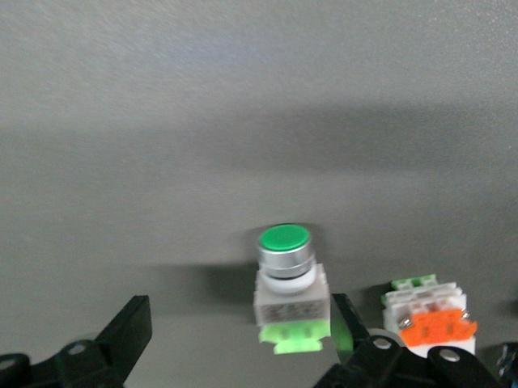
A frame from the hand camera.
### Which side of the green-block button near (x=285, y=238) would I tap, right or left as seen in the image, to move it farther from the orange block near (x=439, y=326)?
right

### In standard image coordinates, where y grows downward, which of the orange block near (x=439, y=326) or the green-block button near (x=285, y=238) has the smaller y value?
the green-block button

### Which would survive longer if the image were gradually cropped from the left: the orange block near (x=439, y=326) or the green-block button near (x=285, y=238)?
the orange block

